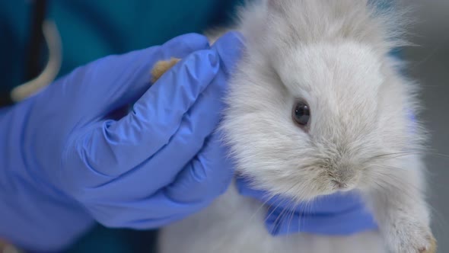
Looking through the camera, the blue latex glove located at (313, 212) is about 0.32m away.
